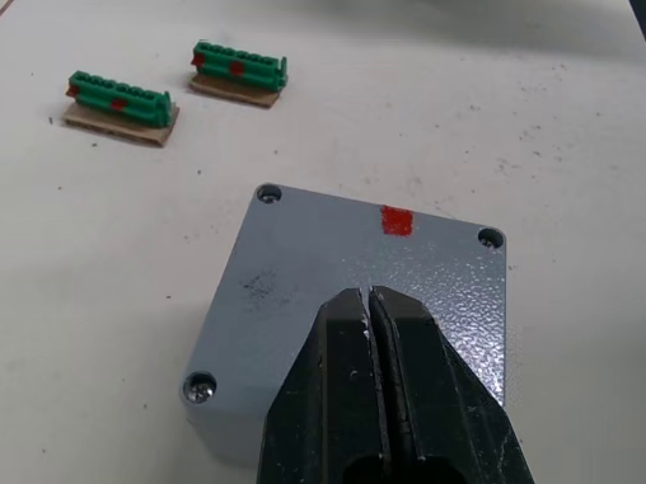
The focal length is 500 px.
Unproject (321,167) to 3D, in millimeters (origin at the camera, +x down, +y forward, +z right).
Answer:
(-35, 237, -1)

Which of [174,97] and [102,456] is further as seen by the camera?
[174,97]

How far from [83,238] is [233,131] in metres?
0.09

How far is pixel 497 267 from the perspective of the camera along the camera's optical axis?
14.1cm

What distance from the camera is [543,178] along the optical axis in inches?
9.65

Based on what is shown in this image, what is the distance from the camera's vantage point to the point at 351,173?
23.6 centimetres

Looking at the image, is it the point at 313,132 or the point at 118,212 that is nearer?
the point at 118,212

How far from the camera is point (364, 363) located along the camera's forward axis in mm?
68

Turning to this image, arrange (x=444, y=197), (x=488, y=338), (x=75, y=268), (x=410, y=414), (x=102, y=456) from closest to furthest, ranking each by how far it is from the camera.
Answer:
(x=410, y=414)
(x=488, y=338)
(x=102, y=456)
(x=75, y=268)
(x=444, y=197)

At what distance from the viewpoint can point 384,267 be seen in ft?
0.46

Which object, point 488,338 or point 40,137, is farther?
point 40,137

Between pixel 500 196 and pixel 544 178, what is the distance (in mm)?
29

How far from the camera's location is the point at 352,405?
62 millimetres

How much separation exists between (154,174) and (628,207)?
22.3 centimetres

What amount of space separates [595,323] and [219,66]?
20.9cm

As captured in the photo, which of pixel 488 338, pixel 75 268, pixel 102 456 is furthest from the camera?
pixel 75 268

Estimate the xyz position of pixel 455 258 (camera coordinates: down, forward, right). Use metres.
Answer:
(0.005, 0.142, 0.038)

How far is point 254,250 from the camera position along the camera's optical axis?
0.454ft

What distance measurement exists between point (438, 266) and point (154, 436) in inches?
4.12

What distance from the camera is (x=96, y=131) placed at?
239mm

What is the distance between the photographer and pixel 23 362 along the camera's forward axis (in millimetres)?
170

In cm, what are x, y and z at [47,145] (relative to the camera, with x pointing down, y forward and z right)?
(-4.5, 23.3, -12.9)
